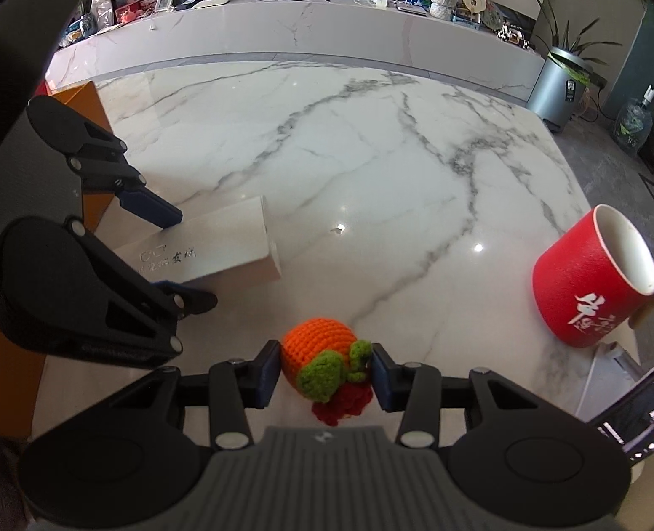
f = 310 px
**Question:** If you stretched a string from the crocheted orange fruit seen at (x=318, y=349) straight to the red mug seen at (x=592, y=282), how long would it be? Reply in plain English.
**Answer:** The 3D distance between the crocheted orange fruit seen at (x=318, y=349) and the red mug seen at (x=592, y=282) comes to 18.8 centimeters.

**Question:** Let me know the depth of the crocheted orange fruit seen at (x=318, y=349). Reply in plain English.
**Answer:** The distance between the camera and the crocheted orange fruit seen at (x=318, y=349) comes out to 12.1 centimeters.

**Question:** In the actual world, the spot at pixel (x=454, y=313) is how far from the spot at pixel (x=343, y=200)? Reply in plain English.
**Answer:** The distance of the spot at pixel (x=454, y=313) from the spot at pixel (x=343, y=200) is about 13.0 centimeters.

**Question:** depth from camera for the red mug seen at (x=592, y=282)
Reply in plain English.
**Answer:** The distance between the camera and the red mug seen at (x=592, y=282) comes out to 15.7 centimeters.

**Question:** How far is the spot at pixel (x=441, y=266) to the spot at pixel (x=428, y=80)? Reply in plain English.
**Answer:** The straight-line distance between the spot at pixel (x=441, y=266) and the spot at pixel (x=428, y=80) is 36.0 centimeters.

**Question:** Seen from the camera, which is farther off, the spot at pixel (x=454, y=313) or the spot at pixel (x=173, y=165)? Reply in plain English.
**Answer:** Of the spot at pixel (x=454, y=313) and the spot at pixel (x=173, y=165), the one sitting further away is the spot at pixel (x=173, y=165).

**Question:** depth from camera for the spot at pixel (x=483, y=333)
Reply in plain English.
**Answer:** From the look of it, the spot at pixel (x=483, y=333) is 21.0 centimeters from the camera.

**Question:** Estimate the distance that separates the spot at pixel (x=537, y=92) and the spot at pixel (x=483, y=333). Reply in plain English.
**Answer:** In the real scene, the spot at pixel (x=537, y=92) and the spot at pixel (x=483, y=333) are separated by 163.5 centimeters, point to point.

